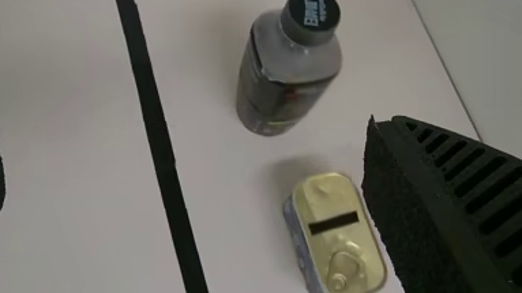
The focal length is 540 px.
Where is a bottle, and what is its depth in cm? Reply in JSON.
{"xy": [284, 78], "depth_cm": 40.1}
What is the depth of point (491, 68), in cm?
50.3
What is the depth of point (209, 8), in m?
0.561
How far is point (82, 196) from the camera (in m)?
0.461
